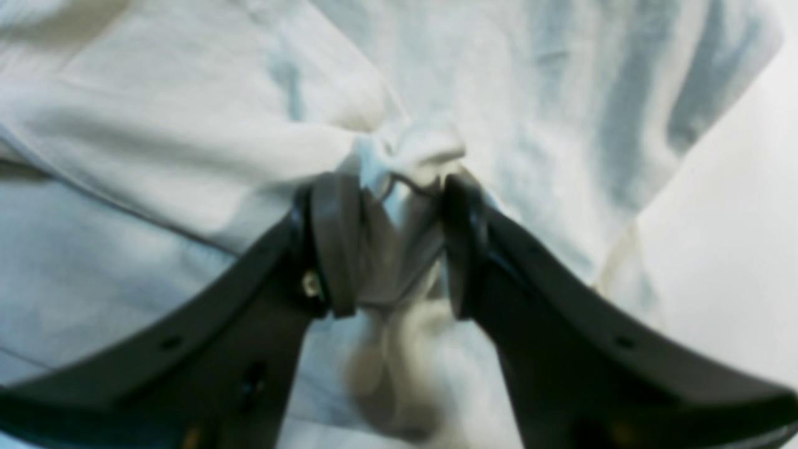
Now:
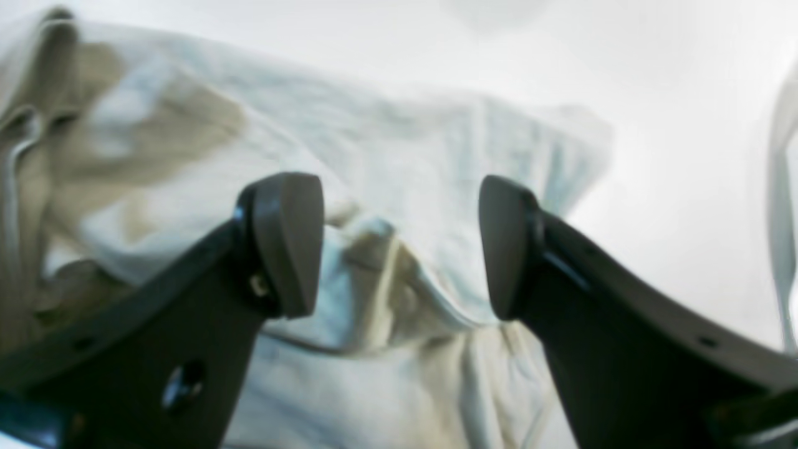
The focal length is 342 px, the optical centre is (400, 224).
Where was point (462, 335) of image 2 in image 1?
hidden
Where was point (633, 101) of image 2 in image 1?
out of view
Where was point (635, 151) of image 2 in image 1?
[793, 59]
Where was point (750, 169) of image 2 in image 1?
out of view
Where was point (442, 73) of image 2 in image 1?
out of view
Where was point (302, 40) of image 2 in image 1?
out of view
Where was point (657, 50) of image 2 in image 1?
out of view
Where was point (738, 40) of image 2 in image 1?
out of view
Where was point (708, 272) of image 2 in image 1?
out of view
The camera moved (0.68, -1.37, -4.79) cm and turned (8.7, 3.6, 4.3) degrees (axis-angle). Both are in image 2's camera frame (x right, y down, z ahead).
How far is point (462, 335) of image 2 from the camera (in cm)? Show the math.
Same point in image 1: hidden, so can't triangulate
Depth by eye: about 17.6 cm
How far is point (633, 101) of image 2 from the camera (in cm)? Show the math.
Same point in image 1: out of view, so can't triangulate
Depth by eye: about 20.6 cm
